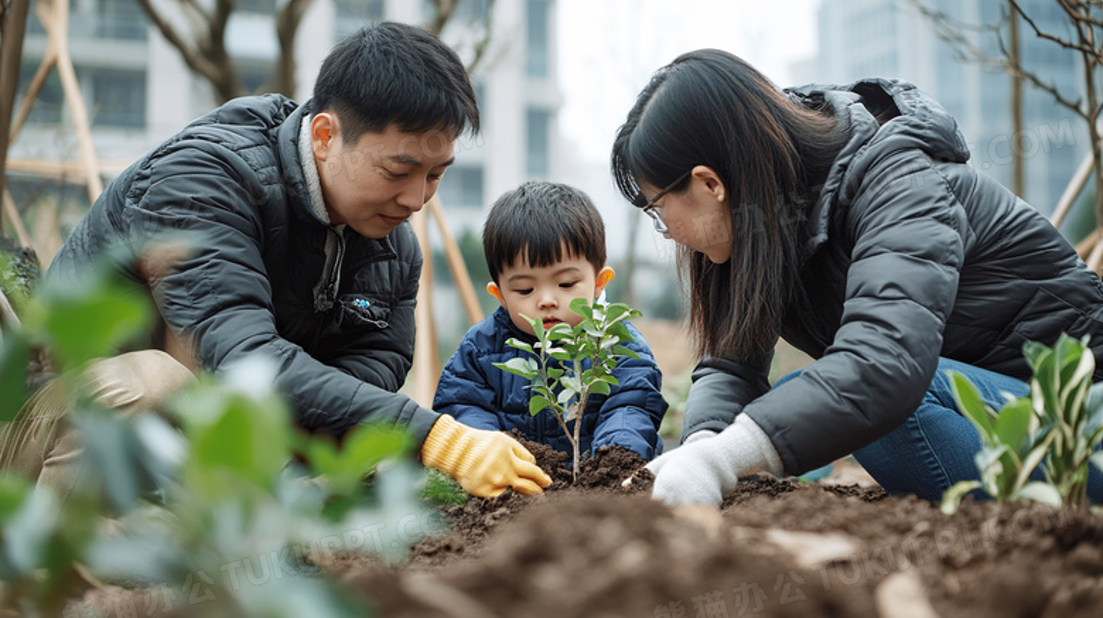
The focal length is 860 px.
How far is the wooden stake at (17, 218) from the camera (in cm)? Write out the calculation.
Edge pixels: (5, 189), (32, 249)
Real size ~ 27.6 cm
Size in the image = sqrt((32 - 5)**2 + (249 - 189)**2) = 66 px
Distance = focal length * real size / size in the image = 860 * 27.6 / 66 = 359.6 cm
